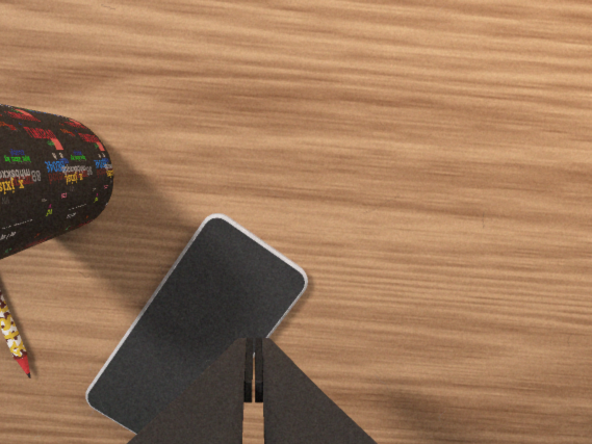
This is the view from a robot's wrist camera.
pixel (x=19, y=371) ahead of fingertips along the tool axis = 110 millimeters
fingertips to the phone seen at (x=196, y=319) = 108 millimeters
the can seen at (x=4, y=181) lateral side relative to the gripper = left
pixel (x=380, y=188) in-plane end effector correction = right: 75 millimeters / up: 56 millimeters
